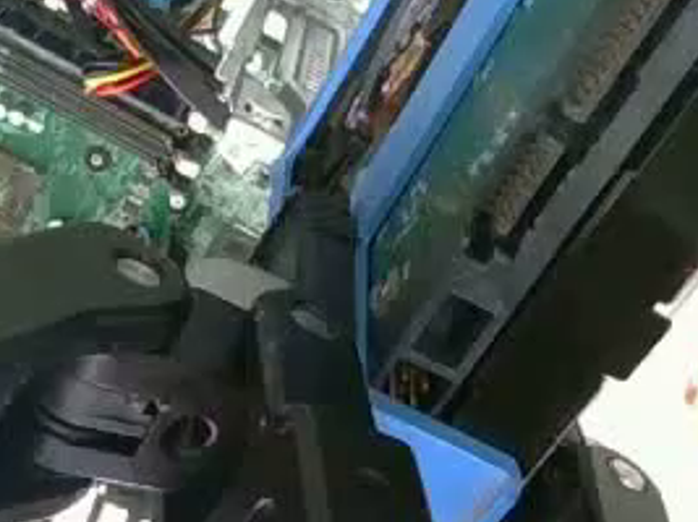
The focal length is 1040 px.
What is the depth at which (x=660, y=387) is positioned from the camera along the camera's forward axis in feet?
1.71

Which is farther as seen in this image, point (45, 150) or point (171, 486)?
point (45, 150)

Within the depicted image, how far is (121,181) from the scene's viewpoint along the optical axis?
460 mm

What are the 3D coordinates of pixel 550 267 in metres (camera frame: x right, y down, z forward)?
(0.023, 0.001, 0.117)

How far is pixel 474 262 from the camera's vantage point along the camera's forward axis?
118mm

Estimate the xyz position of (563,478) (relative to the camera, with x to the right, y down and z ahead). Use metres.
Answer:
(0.026, 0.026, 0.123)

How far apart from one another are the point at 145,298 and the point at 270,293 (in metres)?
0.02

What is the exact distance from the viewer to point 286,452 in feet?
0.30

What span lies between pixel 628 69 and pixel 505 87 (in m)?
0.02

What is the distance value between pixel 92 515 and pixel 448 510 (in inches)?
17.07

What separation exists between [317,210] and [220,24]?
24.5 centimetres

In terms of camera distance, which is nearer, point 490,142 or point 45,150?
point 490,142

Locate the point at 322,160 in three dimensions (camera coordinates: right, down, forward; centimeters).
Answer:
(-0.5, -1.7, 18.5)

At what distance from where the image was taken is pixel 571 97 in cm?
11.3

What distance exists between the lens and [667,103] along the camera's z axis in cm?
10.9

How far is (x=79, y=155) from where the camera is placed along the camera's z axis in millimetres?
456

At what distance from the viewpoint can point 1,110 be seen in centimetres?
44.0

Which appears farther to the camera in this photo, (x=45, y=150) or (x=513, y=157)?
(x=45, y=150)

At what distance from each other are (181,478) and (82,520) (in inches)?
17.20

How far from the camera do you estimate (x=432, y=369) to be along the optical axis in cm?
12.4

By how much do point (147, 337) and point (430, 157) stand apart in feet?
0.16
